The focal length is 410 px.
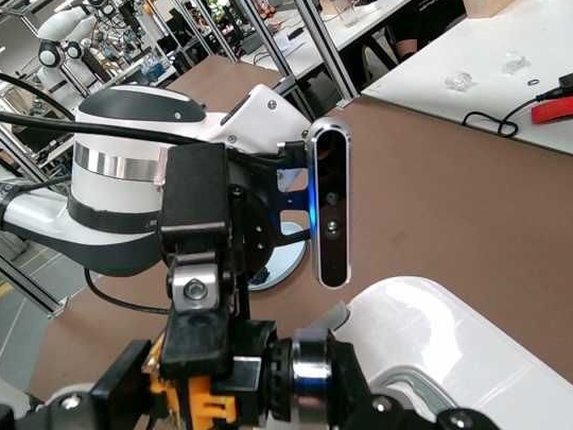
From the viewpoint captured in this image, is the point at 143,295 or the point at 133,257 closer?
the point at 133,257

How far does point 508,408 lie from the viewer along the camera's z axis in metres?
0.338

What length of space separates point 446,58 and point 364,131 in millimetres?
350

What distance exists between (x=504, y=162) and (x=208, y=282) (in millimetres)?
746

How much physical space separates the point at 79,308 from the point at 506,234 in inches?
45.27

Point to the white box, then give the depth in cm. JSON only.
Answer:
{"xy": [458, 358], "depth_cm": 39.0}

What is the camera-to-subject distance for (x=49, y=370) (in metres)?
1.025

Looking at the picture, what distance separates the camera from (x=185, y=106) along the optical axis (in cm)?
33.1

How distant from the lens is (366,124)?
113.5 centimetres

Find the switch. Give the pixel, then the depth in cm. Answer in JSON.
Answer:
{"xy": [200, 400], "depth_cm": 12.4}

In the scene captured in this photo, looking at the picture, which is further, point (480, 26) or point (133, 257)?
point (480, 26)

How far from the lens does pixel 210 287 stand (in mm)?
141

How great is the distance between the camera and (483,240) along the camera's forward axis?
641 mm

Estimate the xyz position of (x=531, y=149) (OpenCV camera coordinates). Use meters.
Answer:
(0.433, -0.117, 0.738)

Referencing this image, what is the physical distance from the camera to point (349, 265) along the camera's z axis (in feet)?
0.816

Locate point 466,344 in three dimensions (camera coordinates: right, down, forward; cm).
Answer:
(17.1, 12.3, 39.6)

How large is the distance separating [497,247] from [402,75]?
2.629ft

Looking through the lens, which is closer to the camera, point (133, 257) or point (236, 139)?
point (236, 139)

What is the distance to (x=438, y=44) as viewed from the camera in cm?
130.7
